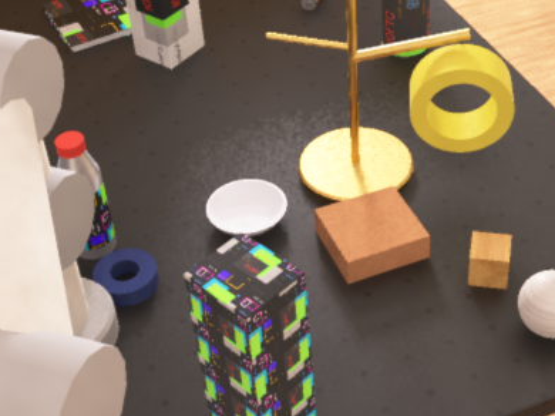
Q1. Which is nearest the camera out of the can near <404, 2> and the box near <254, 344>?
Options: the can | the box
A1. the box

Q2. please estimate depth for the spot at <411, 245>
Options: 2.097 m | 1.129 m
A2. 1.129 m

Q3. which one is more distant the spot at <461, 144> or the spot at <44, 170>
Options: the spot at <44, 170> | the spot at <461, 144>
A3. the spot at <461, 144>

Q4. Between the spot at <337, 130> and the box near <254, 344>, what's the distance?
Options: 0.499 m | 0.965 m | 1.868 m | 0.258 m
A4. 0.499 m

